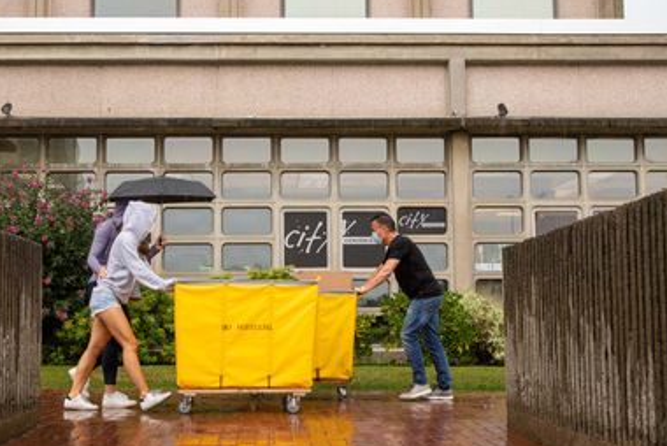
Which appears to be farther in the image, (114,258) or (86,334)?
(86,334)

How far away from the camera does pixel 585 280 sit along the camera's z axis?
25.0ft

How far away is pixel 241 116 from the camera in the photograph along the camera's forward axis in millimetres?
18454

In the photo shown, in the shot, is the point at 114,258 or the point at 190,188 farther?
the point at 190,188

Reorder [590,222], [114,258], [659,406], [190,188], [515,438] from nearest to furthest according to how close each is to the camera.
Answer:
1. [659,406]
2. [590,222]
3. [515,438]
4. [114,258]
5. [190,188]

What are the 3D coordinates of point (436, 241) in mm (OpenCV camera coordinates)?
(1832, 327, 18719)

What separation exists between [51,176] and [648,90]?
35.7 feet

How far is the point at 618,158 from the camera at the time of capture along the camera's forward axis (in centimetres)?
1908

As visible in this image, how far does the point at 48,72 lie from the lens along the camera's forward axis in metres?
18.4

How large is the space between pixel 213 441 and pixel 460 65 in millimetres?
11706

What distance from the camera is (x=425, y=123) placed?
18.3 metres

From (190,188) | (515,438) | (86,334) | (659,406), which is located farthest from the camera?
(86,334)

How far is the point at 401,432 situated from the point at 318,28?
1092 cm

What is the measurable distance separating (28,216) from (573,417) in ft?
36.5

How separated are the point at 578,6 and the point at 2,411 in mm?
18548

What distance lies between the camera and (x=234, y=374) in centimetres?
1053

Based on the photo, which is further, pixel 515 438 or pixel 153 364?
pixel 153 364

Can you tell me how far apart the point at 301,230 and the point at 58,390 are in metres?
6.51

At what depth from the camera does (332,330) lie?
11.9m

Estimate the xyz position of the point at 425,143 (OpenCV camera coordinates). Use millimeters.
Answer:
(1664, -1449, 18882)

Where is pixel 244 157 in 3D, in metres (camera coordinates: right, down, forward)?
(-1.59, -1.18, 18.55)

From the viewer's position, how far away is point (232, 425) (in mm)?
9655

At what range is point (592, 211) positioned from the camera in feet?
62.2
